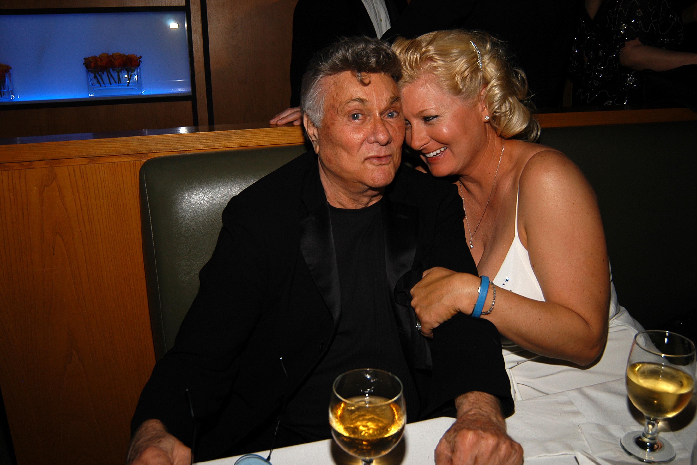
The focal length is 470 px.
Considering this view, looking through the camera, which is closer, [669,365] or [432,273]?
[669,365]

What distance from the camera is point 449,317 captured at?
1.21 meters

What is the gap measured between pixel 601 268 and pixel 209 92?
3611 millimetres

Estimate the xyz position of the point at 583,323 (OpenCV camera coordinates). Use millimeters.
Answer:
(612, 237, 1232)

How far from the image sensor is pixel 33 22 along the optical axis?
12.1 feet

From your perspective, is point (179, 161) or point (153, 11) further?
point (153, 11)

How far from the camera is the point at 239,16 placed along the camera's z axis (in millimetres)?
3971

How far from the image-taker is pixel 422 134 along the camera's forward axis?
150 centimetres

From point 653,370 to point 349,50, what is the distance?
3.43ft

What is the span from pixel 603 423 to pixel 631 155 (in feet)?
4.80

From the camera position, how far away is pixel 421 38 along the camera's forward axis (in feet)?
4.89

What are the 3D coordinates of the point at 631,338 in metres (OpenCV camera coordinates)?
(0.84, 0.32, 1.41)

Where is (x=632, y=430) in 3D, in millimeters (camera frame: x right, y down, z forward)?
(506, 352, 841)

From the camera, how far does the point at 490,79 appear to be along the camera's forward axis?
4.93ft

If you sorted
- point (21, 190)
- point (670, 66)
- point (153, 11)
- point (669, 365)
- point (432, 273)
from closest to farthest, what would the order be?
point (669, 365)
point (432, 273)
point (21, 190)
point (670, 66)
point (153, 11)

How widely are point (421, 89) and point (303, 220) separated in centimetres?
55

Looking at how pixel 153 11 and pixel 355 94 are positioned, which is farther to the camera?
pixel 153 11

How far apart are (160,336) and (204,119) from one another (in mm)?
3041

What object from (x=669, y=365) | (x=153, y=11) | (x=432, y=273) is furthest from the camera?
(x=153, y=11)

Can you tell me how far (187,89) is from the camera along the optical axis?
4.10 meters

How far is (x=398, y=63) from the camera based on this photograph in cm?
141

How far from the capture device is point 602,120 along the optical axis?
2143 mm

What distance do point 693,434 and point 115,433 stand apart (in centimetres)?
175
